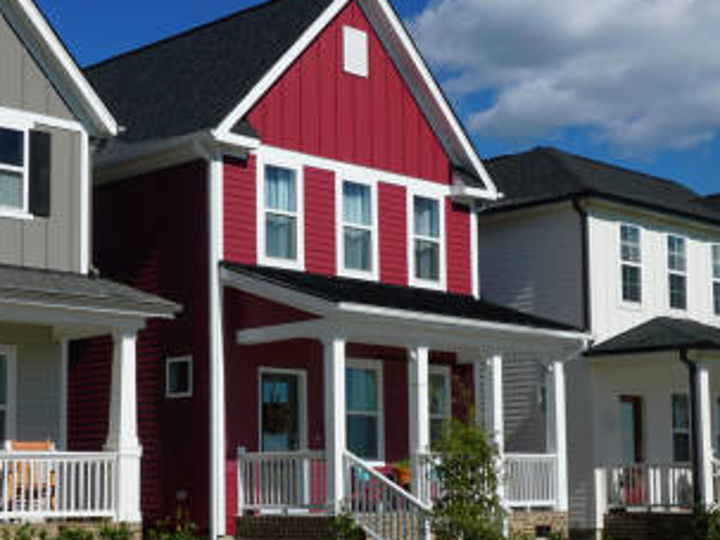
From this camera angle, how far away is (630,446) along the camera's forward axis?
2985cm

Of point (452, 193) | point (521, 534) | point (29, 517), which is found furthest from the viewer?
point (452, 193)

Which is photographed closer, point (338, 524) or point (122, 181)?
point (338, 524)

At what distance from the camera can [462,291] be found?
27452mm

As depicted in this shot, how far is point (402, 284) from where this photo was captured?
86.5ft

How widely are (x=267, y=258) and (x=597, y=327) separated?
304 inches

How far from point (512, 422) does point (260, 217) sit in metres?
7.74

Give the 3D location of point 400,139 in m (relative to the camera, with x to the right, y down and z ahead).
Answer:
(0.72, -2.36, 26.73)

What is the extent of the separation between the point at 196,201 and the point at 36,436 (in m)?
4.56

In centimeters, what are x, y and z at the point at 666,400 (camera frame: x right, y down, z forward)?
(622, 267, 3050)

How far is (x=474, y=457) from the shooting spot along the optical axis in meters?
17.1

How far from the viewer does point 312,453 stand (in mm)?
21970

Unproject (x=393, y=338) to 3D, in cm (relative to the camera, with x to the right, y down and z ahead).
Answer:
(51, 107, 2290)

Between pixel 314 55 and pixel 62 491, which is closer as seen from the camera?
pixel 62 491

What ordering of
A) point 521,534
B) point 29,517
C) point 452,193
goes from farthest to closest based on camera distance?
point 452,193
point 521,534
point 29,517

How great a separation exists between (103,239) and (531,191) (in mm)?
9279

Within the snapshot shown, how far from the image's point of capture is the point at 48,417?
2211 centimetres

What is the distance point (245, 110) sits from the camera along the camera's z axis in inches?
931

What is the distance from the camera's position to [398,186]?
87.0ft

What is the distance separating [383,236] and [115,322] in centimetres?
720

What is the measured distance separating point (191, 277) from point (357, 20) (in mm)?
5944

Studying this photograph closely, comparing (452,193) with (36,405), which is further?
(452,193)

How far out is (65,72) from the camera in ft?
72.7
